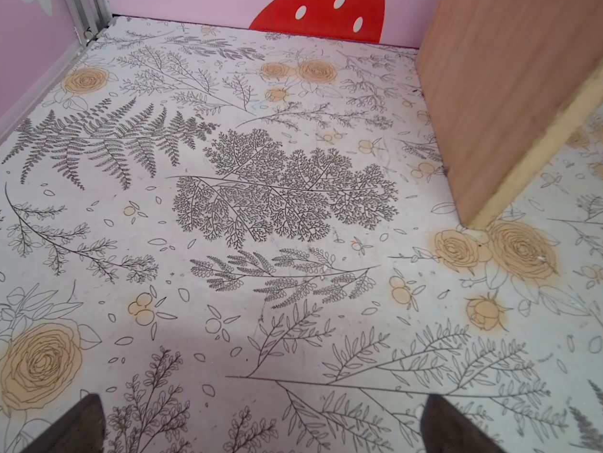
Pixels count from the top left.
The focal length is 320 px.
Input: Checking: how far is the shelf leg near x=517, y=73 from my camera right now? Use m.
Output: About 0.191 m.
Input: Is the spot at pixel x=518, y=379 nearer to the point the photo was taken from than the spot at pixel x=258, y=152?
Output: Yes
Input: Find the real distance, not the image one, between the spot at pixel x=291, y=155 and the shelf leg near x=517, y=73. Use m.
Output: ~0.142 m
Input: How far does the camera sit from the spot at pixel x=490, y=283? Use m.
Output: It's roughly 0.202 m from the lens.
